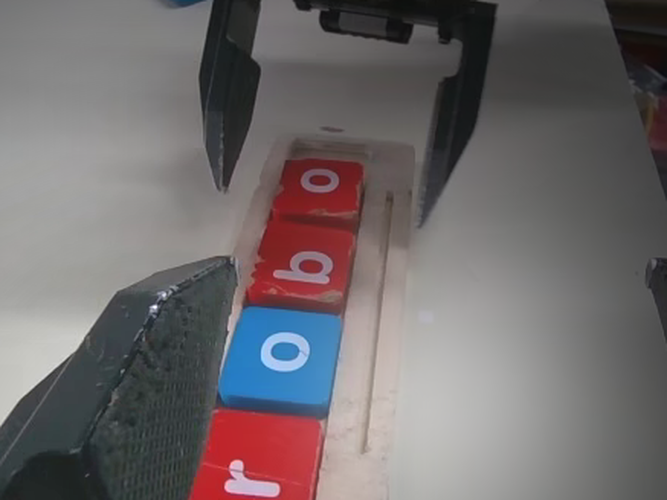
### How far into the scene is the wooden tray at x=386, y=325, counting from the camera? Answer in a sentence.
It's 19.3 cm away.

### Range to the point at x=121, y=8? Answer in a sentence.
I'd estimate 34.3 cm.

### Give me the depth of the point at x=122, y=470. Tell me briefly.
About 6.7 cm.

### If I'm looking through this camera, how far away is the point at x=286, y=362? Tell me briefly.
About 17.7 cm from the camera.

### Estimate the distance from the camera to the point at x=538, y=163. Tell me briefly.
25.8 cm from the camera.

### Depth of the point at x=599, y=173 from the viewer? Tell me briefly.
Around 25.5 cm.

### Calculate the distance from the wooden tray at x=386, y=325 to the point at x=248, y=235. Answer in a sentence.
The distance is about 6.2 cm.

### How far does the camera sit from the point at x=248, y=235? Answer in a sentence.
The point at x=248, y=235 sits about 21.9 cm away.

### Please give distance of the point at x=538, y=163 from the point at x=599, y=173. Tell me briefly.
About 2.7 cm, straight-line.

